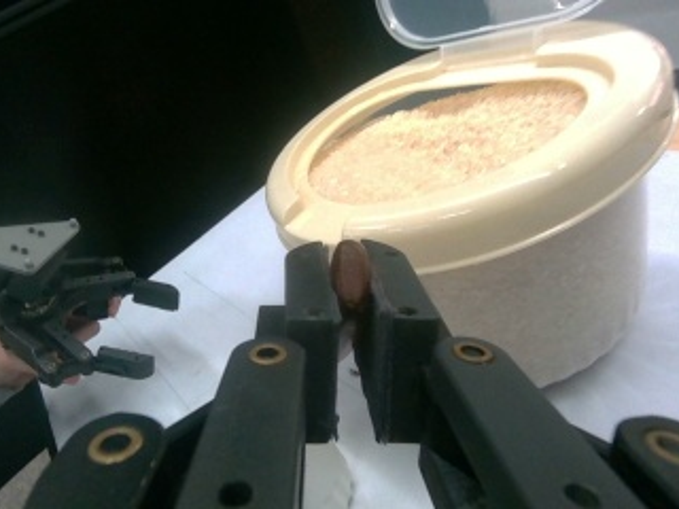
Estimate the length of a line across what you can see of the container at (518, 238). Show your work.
Physical size ≈ 18.7 cm
Opposite edges: (366, 83), (643, 235)
Size in the image = √((643 − 366)² + (235 − 83)²) = 316 px
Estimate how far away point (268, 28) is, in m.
1.32
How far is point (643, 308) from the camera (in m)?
0.27
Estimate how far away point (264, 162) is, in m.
1.42
